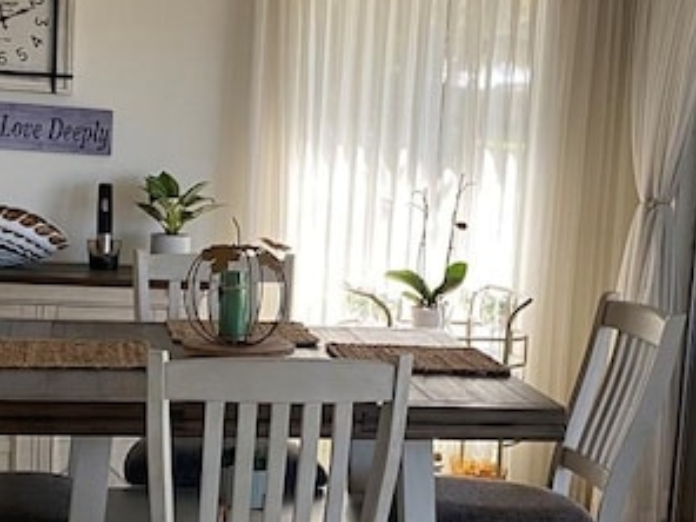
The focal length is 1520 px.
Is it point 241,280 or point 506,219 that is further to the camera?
point 506,219

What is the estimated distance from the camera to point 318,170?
516 cm

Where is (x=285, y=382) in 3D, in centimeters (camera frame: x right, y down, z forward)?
(-10, 19, 242)

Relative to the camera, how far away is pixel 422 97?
5.20 m

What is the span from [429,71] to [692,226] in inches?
40.5

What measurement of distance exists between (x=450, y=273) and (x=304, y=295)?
532 mm

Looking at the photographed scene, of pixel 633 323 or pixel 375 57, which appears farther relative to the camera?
pixel 375 57

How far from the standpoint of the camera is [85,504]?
2.90 m

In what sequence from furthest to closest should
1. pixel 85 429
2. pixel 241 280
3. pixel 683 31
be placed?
pixel 683 31, pixel 241 280, pixel 85 429

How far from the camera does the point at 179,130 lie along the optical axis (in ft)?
16.9

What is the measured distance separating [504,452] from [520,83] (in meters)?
1.29

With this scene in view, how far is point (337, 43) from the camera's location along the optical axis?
202 inches

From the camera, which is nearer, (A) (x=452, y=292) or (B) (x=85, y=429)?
(B) (x=85, y=429)

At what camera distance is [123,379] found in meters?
3.02

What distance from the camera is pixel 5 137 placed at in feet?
16.6

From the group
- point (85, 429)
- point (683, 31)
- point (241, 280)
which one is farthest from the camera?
point (683, 31)

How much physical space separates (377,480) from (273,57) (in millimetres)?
2740

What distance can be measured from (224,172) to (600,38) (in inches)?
54.0

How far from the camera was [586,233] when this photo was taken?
535cm

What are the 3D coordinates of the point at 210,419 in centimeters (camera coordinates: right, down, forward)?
(-22, 25, 241)

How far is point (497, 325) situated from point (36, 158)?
1668 millimetres

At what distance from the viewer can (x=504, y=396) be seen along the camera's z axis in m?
3.12

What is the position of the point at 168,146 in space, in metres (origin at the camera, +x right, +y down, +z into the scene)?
(-0.61, -0.38, 5.16)
